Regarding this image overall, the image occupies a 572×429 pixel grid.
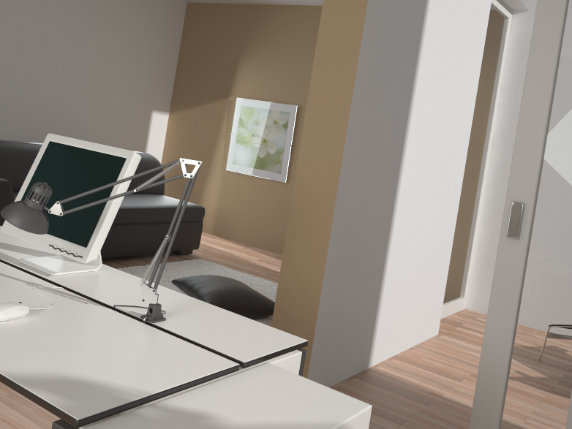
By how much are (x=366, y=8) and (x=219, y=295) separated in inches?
80.2

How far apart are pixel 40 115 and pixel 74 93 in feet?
1.45

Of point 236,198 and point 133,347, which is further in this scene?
point 236,198

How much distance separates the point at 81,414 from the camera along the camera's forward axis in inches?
48.7

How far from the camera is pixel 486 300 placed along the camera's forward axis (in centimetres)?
565

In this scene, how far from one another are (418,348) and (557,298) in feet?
5.80

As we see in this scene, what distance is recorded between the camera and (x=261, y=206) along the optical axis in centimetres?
693

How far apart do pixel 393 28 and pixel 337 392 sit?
2.25 m

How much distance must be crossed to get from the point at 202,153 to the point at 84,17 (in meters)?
1.98

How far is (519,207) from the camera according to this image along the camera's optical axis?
2.76 m

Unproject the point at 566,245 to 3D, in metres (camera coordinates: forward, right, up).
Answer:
(2.70, 1.15, -0.13)

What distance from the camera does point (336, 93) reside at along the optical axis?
10.2 feet

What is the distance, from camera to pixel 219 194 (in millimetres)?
7239

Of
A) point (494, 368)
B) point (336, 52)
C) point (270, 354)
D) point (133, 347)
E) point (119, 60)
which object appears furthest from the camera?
point (119, 60)

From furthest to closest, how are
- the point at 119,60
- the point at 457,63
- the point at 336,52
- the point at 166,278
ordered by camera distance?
the point at 119,60 → the point at 166,278 → the point at 457,63 → the point at 336,52

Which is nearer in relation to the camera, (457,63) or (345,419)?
(345,419)

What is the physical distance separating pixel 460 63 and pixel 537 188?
1710 millimetres

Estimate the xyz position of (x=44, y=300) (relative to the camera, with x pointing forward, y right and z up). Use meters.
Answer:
(1.84, -0.67, -0.24)

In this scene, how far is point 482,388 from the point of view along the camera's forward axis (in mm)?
2890

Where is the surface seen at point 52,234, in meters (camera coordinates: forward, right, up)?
(2.14, -0.77, -0.07)

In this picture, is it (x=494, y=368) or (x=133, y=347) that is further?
(x=494, y=368)

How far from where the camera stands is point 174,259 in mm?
5798

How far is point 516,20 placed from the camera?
213 inches
